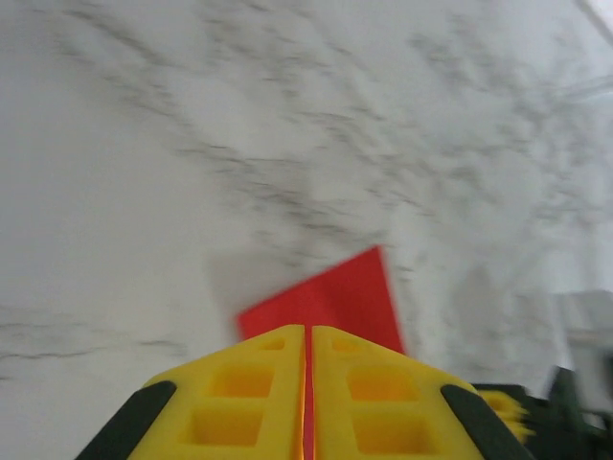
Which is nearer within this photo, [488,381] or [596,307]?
[596,307]

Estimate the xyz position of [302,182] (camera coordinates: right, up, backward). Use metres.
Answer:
(-0.002, 0.022, -0.184)

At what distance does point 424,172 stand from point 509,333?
0.162 meters

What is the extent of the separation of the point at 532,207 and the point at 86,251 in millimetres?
350

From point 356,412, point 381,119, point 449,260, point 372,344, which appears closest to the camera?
point 356,412

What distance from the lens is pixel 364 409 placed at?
5.7 centimetres

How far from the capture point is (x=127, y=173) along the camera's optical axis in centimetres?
13.6

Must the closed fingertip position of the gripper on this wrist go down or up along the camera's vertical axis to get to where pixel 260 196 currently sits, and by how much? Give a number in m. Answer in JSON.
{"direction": "up", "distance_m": 0.044}

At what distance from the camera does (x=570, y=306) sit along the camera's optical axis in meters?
0.179

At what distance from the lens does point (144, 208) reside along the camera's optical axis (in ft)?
0.457

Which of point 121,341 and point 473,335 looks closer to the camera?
point 121,341

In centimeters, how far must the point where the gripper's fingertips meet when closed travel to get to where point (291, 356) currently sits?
2.3

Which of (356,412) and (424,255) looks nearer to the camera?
(356,412)

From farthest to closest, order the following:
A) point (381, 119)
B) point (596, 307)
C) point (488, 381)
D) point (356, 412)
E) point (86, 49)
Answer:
point (488, 381) → point (381, 119) → point (596, 307) → point (86, 49) → point (356, 412)

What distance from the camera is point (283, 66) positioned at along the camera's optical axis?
180 mm

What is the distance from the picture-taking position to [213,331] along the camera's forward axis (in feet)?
0.502

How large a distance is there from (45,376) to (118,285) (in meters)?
0.035

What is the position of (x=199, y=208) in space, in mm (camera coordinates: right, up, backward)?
(-43, 8, -152)

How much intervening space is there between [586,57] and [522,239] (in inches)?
11.24

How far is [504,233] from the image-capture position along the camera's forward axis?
30.4 cm

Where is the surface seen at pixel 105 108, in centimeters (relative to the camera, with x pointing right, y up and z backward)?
(-7.1, 4.3, -13.3)

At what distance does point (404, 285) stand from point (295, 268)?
0.267 feet

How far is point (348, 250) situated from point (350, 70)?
99mm

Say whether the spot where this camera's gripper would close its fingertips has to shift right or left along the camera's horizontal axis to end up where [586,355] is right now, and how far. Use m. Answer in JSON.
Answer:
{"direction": "right", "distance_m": 0.112}

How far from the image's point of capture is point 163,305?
142 millimetres

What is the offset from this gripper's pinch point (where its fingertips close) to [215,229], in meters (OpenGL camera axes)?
(-0.038, 0.029, -0.061)

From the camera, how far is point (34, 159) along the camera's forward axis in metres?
0.120
